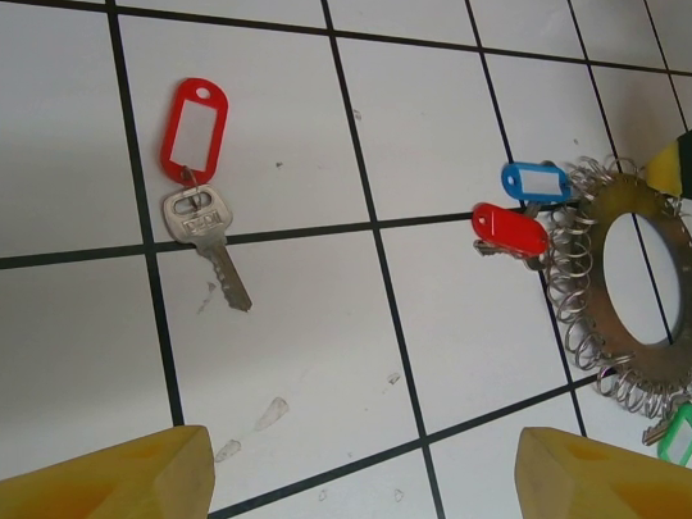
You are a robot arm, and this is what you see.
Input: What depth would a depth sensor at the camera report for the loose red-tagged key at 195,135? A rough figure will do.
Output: 0.21 m
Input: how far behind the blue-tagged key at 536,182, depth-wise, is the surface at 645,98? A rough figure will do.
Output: 0.08 m
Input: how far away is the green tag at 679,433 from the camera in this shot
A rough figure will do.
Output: 0.30 m
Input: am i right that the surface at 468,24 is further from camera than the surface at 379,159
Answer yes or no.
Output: yes
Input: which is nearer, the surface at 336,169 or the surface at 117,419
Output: the surface at 117,419
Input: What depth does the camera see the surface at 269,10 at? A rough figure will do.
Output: 0.24 m
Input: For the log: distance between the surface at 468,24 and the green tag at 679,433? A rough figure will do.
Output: 0.28 m
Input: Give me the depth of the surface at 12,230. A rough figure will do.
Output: 0.17 m
